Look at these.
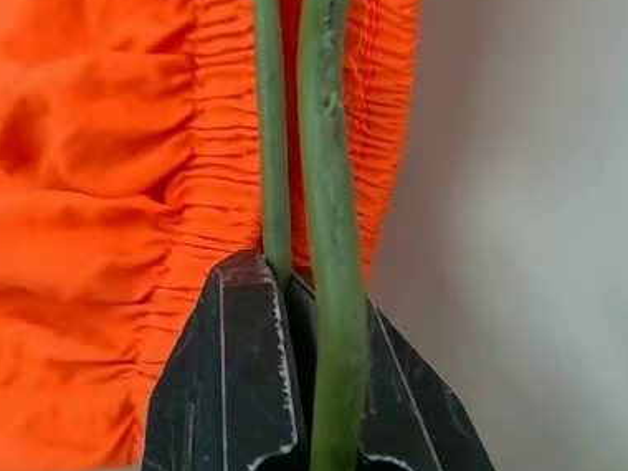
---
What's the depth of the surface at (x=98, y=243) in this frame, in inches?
approx. 4.5 inches

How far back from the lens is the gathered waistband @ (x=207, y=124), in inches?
approx. 4.1 inches

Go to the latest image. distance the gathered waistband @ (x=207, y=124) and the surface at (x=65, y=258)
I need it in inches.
approx. 1.4 inches

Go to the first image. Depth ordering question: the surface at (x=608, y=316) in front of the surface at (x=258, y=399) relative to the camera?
no

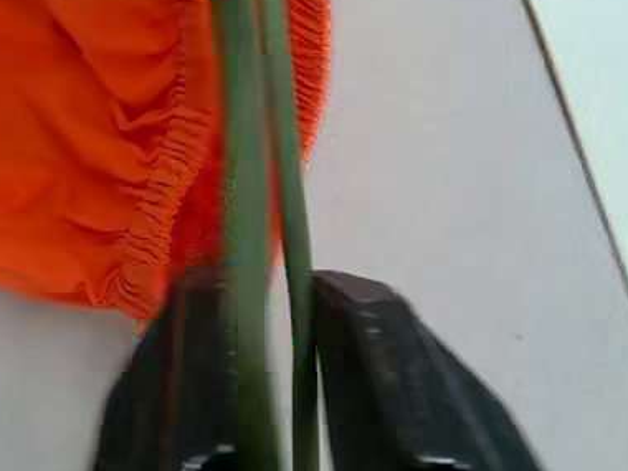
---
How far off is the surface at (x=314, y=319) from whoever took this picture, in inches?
approx. 3.5 inches

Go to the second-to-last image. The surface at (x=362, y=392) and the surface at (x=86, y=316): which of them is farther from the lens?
the surface at (x=86, y=316)

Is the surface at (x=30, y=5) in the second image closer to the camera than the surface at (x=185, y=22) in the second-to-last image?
no

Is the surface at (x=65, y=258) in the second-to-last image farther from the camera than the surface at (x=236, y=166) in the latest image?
yes

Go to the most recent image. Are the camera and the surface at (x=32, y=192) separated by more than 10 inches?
no

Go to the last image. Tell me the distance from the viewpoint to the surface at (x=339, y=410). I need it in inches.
approx. 3.1 inches

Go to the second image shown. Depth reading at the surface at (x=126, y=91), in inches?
approx. 5.8 inches

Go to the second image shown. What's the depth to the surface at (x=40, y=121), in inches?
approx. 6.0 inches

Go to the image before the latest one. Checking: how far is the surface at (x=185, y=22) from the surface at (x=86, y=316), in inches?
approx. 2.2 inches

